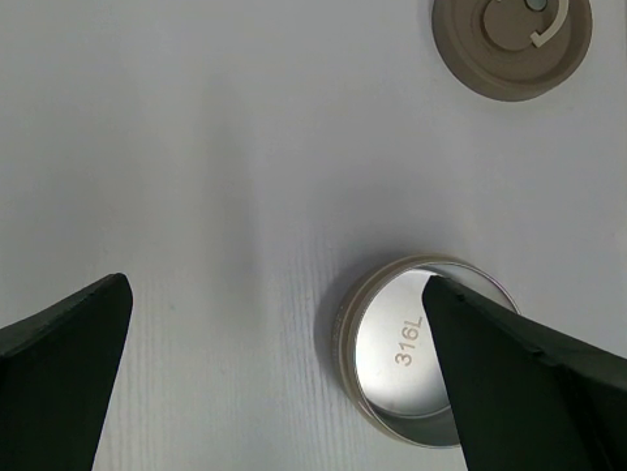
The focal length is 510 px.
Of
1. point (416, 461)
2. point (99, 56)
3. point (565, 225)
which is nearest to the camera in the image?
point (99, 56)

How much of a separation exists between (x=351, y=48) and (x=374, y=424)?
25.2 cm

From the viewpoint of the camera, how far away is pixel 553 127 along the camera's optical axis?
383mm

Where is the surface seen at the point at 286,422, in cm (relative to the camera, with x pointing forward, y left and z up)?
(33.3, 1.8, -12.2)

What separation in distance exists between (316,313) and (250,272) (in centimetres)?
5.2

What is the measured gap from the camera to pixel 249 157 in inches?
13.34

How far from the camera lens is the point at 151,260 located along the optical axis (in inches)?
12.71

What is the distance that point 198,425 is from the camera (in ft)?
1.058

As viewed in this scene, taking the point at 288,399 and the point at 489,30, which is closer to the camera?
the point at 288,399

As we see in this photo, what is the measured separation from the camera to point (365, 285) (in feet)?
1.100

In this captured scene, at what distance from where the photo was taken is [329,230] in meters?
0.346

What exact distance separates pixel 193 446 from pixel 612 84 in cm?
40.0

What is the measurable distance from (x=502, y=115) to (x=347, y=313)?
18.6 centimetres

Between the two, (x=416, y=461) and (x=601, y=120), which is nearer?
(x=416, y=461)

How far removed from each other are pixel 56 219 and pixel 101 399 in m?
0.226

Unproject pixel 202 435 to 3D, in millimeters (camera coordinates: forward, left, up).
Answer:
(323, 71, -127)

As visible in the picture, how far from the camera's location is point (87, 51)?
12.73 inches

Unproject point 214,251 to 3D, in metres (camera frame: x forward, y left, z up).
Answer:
(0.331, 0.065, -0.010)

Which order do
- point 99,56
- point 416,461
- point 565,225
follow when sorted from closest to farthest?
point 99,56 → point 416,461 → point 565,225

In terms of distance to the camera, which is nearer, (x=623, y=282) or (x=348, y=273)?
(x=348, y=273)

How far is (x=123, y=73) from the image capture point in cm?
32.6

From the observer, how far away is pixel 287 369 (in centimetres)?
33.5

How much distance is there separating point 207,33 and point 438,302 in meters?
0.271
